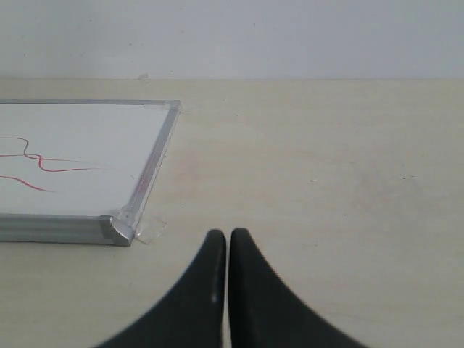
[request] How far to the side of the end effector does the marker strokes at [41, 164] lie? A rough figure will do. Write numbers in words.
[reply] Left: twenty-two centimetres.
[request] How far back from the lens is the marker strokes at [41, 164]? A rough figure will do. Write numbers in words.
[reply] Forty-three centimetres.
